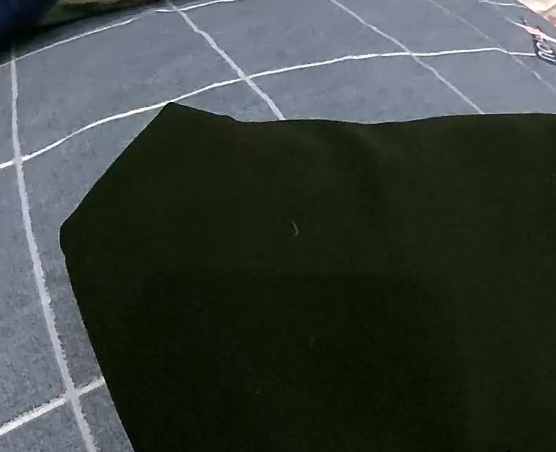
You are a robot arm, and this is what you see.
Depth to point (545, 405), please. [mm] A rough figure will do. It's 105 mm away.
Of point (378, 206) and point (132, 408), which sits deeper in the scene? point (378, 206)
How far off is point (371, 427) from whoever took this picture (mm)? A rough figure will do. 102 mm.
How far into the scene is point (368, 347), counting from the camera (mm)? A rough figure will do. Looks like 115 mm.
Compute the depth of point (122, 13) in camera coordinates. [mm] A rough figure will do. Looks like 292 mm.
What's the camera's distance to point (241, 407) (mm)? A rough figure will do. The depth is 107 mm.
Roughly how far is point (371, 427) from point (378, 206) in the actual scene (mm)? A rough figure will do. Straight line: 74 mm.
